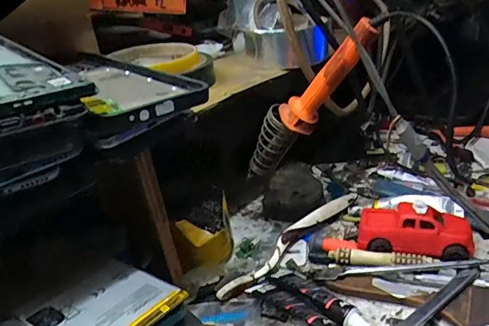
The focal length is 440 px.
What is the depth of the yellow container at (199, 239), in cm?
38.3
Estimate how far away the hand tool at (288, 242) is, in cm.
40.1
